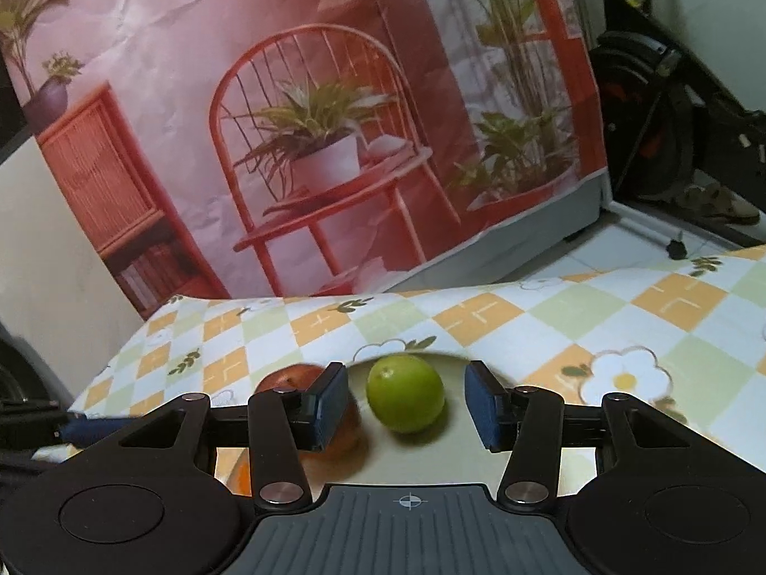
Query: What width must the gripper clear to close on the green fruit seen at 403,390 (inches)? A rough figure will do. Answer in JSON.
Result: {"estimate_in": 2}
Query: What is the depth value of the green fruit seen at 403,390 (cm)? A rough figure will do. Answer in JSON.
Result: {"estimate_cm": 22}
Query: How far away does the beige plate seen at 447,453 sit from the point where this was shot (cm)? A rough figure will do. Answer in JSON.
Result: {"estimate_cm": 22}
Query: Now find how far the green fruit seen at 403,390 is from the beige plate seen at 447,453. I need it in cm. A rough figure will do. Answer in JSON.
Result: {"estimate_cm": 4}
